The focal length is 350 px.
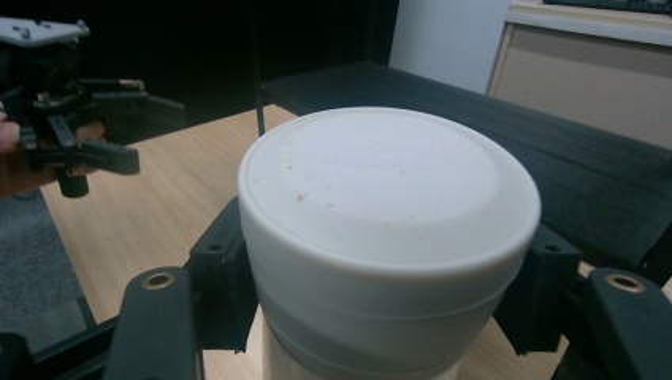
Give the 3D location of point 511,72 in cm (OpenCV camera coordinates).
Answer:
(76.9, -51.6, 150.0)

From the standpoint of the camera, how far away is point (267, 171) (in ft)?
0.223

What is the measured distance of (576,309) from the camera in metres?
0.069

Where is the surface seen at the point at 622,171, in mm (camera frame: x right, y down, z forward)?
(274, -17, 327)

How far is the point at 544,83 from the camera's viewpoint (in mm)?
1410

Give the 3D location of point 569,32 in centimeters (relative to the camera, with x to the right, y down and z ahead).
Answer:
(88.5, -59.5, 129.1)

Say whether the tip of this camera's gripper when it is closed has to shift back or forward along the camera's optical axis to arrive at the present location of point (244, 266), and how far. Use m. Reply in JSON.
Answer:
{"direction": "back", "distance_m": 0.035}

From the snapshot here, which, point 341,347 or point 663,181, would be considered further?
point 663,181

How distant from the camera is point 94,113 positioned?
34.7 centimetres

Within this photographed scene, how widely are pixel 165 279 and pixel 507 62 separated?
173.2 cm

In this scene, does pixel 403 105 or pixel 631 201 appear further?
pixel 403 105

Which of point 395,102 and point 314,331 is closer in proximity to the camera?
point 314,331

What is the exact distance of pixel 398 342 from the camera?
6.0cm

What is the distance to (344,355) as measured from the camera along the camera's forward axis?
6.4cm

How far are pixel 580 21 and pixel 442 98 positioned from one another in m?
1.178

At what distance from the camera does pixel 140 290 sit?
6.4cm

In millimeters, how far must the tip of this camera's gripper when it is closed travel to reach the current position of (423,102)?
372

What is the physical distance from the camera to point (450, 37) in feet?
5.360

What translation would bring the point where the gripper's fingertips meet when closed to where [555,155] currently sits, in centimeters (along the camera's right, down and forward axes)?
(21.4, -4.1, 23.4)

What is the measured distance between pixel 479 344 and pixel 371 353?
0.360 meters

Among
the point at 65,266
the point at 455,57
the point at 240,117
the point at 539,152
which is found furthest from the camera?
the point at 455,57

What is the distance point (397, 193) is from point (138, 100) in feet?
1.312

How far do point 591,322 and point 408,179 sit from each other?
0.041m

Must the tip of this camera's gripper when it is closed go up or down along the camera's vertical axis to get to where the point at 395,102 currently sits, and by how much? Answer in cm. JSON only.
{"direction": "up", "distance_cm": 12.0}

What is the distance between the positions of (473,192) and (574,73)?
1603mm

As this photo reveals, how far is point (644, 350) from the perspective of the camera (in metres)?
0.050

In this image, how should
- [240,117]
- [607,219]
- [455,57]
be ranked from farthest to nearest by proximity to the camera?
[455,57] > [240,117] > [607,219]
